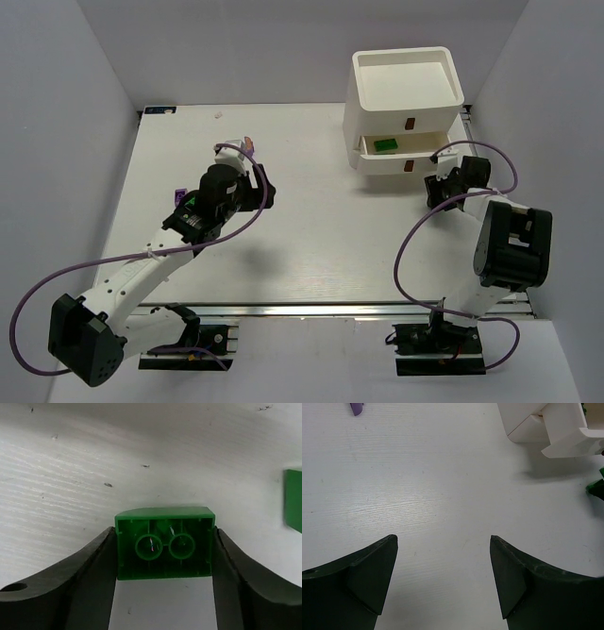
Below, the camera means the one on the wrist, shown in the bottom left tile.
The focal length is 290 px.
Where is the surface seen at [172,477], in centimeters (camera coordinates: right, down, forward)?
(1.2, -2.1, 15.4)

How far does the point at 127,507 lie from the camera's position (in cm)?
15.7

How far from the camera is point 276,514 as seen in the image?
161mm

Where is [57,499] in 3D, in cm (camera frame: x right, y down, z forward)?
(-4.8, -0.9, 15.5)

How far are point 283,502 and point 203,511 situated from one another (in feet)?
0.17

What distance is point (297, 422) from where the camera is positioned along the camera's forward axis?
14.8 cm

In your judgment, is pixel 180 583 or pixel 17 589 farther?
pixel 180 583

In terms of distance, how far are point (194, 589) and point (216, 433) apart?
0.292 ft

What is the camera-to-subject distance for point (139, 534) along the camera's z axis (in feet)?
0.45

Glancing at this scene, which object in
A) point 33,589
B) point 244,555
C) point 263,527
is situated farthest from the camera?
point 263,527

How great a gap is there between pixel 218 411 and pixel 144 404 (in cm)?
3.8

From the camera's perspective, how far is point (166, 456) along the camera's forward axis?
0.15 meters

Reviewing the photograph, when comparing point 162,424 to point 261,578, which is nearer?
point 261,578

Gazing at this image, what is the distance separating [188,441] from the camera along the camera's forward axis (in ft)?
0.49

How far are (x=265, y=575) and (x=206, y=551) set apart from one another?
0.185 feet

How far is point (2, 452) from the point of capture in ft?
0.49

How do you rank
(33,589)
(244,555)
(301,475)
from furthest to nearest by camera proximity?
(301,475), (244,555), (33,589)

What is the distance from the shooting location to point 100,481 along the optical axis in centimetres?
15.4

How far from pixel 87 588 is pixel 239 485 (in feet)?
0.33

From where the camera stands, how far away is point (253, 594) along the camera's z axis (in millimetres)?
68

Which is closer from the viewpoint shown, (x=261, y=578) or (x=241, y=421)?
(x=261, y=578)

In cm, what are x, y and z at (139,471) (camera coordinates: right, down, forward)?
(-0.6, -2.4, 15.3)
